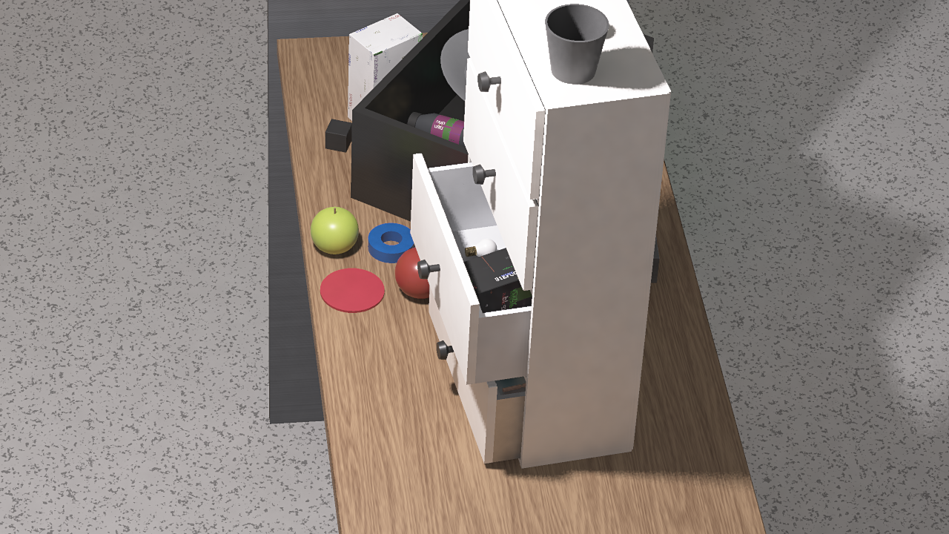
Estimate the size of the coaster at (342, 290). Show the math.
True size: about 9.3 cm
Edge pixels: (320, 290), (384, 290)
Size in the image = 384 - 320 = 64 px
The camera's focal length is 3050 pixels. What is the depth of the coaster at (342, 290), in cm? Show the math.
Depth = focal length * true size / size in the image = 3050 * 9.3 / 64 = 443.2 cm
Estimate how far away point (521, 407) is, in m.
4.149
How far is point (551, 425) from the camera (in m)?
4.168
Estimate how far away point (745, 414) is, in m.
5.630
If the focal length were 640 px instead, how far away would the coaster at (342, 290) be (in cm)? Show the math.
Depth = focal length * true size / size in the image = 640 * 9.3 / 64 = 93.0 cm
